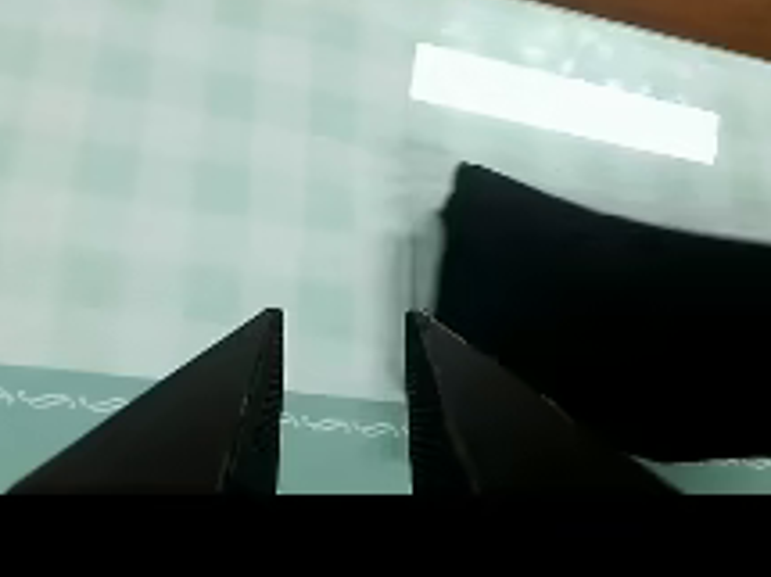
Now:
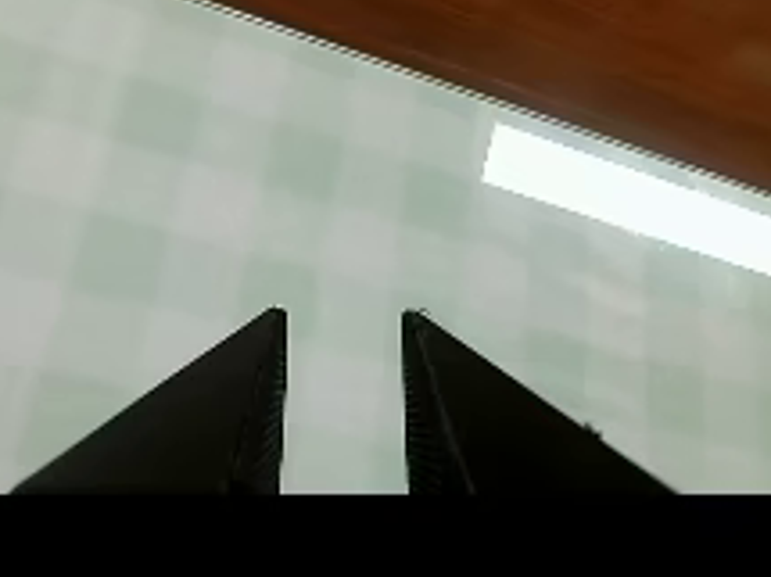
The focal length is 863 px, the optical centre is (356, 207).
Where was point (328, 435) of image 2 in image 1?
[156, 154]
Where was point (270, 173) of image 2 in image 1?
out of view
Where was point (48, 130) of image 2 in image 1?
out of view
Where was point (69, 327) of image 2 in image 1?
out of view
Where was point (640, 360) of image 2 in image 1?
[390, 103]
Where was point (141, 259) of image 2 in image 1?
[14, 50]
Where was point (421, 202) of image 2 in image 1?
[219, 6]
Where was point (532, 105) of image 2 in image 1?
out of view
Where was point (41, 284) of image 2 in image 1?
out of view
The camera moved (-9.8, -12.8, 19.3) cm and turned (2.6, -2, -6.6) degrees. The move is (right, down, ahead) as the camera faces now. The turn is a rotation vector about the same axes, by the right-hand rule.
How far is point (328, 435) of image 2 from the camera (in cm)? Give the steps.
Match in image 1: (156, 154)
Lens distortion: small
Corrected for the turn = (156, 154) rotated by (-2.6, 2, 6.6) degrees = (193, 173)
Disparity in y = 173 − 435 = -262 px
Pixels from centre = 173 − 207 = -34 px
Depth = (focal length × move down − pixels from centre × move ahead) / disparity = (863 × (-12.8) − (-34) × 19.3) / (-262) = (-11046.4 − (-656.2)) / (-262) = -10390.2 / (-262) = 39.7 cm
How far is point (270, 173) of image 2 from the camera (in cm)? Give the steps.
Match in image 1: out of view, so can't triangulate
Depth ≈ 43.8 cm
